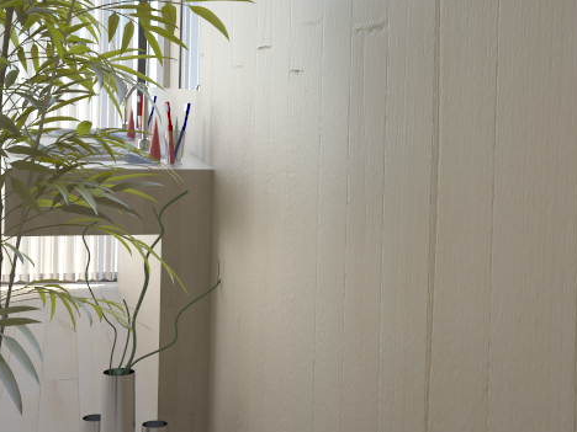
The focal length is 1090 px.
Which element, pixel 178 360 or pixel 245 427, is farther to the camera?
pixel 178 360

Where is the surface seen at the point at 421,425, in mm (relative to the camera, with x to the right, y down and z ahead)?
(149, 232, 1236)

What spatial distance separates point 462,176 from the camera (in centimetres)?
109

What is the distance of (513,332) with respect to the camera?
0.97m

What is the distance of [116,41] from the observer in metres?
5.30

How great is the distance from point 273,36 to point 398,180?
2.92 feet

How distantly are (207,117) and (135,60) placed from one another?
1251 centimetres

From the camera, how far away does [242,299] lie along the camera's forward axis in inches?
98.0

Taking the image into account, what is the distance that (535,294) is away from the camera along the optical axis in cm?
92

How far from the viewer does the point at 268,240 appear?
217 cm

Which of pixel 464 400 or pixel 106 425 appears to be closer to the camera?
pixel 464 400

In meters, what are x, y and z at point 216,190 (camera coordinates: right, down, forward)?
(-0.19, -0.07, 2.93)

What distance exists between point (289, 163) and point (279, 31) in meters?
0.27

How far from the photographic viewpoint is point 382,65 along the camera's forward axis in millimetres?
1375

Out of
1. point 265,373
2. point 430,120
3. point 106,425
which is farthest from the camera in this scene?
point 106,425

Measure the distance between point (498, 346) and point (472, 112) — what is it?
0.75 ft

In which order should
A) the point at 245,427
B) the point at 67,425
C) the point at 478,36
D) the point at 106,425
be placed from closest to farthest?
the point at 478,36, the point at 245,427, the point at 106,425, the point at 67,425

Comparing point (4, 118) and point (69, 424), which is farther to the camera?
point (69, 424)

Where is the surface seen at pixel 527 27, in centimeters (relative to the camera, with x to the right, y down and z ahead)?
(21, -16, 93)

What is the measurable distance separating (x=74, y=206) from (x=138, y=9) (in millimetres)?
341

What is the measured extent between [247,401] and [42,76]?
88cm

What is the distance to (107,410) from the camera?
2.77 metres

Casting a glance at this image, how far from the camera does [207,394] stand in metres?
3.06
